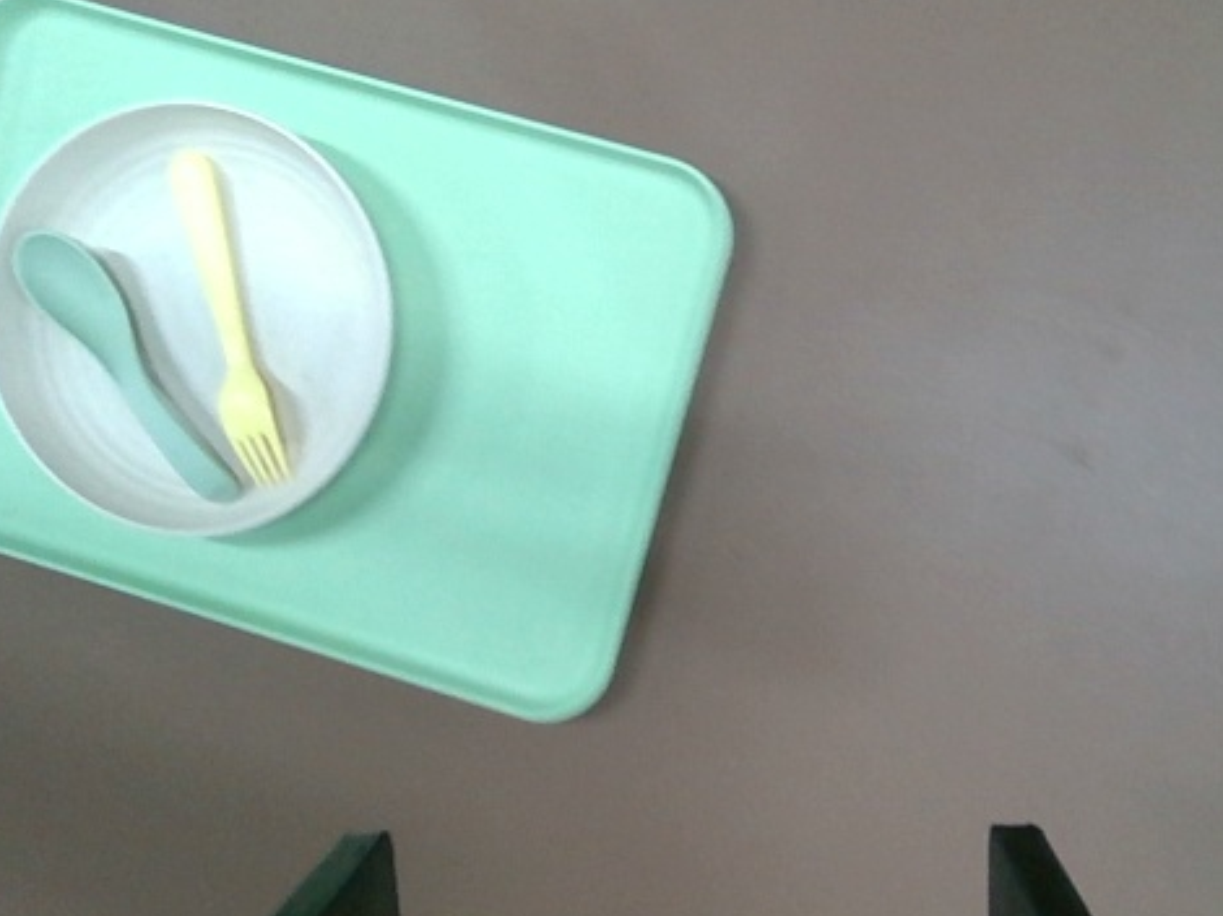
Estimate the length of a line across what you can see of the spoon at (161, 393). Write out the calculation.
Actual size ≈ 15.0 cm
Edge pixels: (28, 236), (241, 488)
Size in pixels = √((241 - 28)² + (488 - 236)²) = 330 px
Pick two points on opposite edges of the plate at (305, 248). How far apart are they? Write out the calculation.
Actual size ≈ 19.6 cm
Edge pixels: (187, 105), (187, 532)
Size in pixels = 532 - 105 = 427 px
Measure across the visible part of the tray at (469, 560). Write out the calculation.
Actual size ≈ 26.6 cm
Edge pixels: (218, 618), (365, 78)
Size in pixels = √((365 - 218)² + (618 - 78)²) = 560 px
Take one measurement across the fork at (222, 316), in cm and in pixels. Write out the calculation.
Actual size ≈ 15.8 cm
Edge pixels: (182, 153), (264, 481)
Size in pixels = √((264 - 182)² + (481 - 153)²) = 338 px
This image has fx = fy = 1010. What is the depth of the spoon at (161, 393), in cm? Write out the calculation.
Depth = focal length · actual size / size in pixels = 1010 · 15.0 / 330 = 45.9 cm
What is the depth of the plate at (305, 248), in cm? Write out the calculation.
Depth = focal length · actual size / size in pixels = 1010 · 19.6 / 427 = 46.4 cm
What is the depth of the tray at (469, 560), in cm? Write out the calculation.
Depth = focal length · actual size / size in pixels = 1010 · 26.6 / 560 = 48.0 cm
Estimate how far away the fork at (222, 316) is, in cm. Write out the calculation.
Depth = focal length · actual size / size in pixels = 1010 · 15.8 / 338 = 47.2 cm
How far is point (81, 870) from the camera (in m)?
0.499
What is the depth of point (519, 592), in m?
0.472
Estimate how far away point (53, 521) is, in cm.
48.9
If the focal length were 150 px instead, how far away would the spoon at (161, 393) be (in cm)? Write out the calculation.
Depth = focal length · actual size / size in pixels = 150 · 15.0 / 330 = 6.8 cm
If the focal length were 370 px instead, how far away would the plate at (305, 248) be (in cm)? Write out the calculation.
Depth = focal length · actual size / size in pixels = 370 · 19.6 / 427 = 17.0 cm
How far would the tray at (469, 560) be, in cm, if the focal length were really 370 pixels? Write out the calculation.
Depth = focal length · actual size / size in pixels = 370 · 26.6 / 560 = 17.6 cm
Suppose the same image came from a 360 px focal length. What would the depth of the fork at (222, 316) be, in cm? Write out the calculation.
Depth = focal length · actual size / size in pixels = 360 · 15.8 / 338 = 16.8 cm
